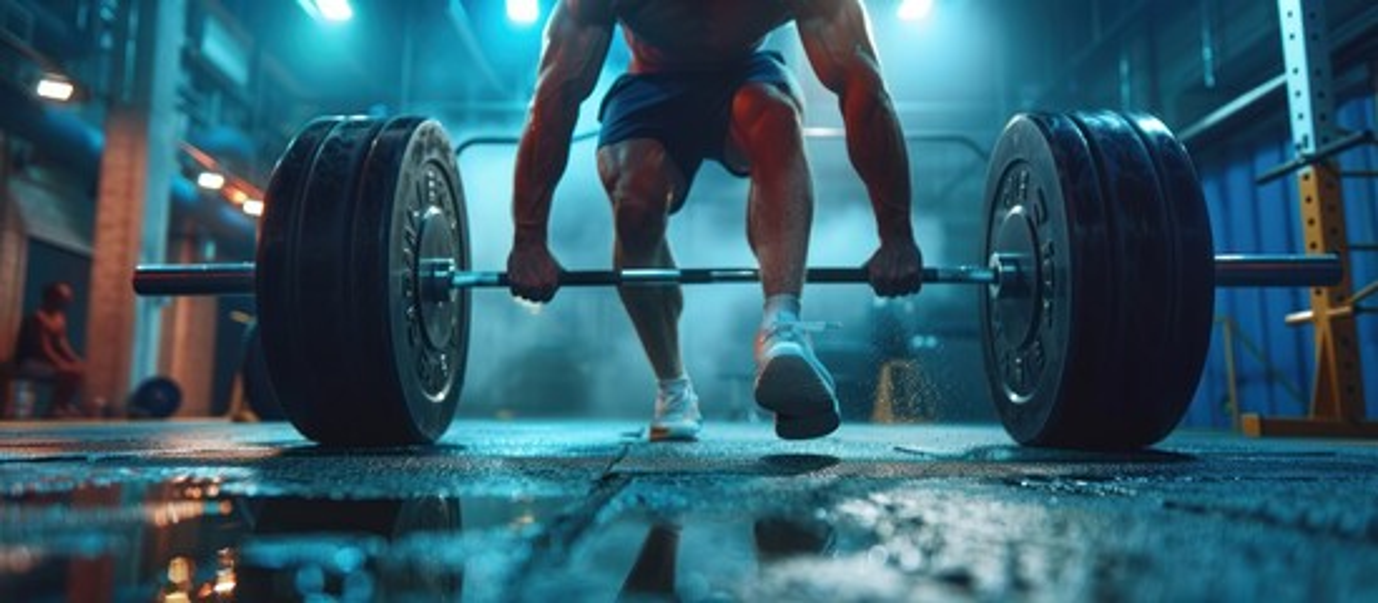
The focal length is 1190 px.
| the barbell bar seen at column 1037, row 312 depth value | 1.97 m. |
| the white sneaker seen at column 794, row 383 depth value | 1.81 m. |
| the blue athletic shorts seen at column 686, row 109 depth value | 2.33 m. |
